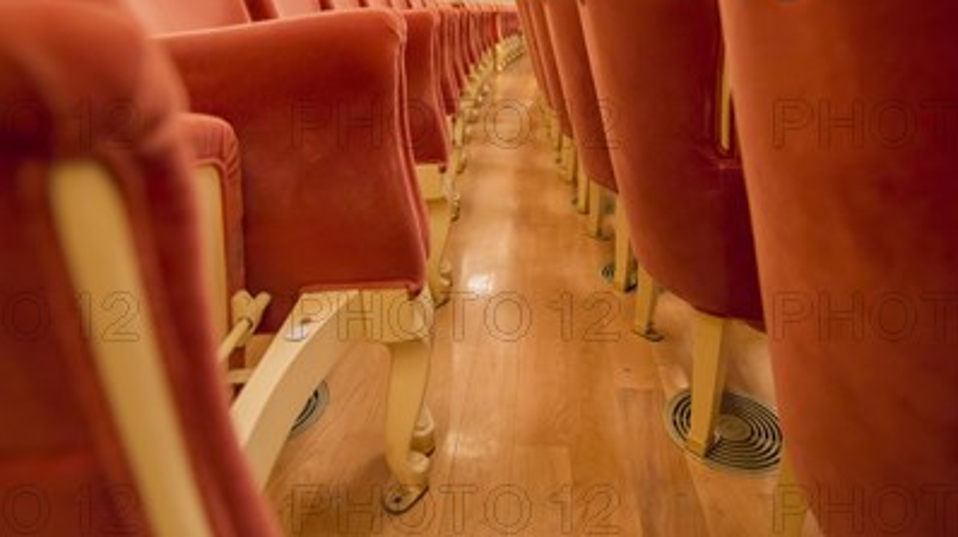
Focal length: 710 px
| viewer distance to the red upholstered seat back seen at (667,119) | 1.110 m |
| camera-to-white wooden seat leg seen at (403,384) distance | 1.170 m |
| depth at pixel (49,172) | 0.387 m |
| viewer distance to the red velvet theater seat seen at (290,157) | 1.015 m |
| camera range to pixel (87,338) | 0.416 m |
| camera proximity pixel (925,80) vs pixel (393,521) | pixel (925,80) |
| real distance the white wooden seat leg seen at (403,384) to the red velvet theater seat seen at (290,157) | 0.420 m |
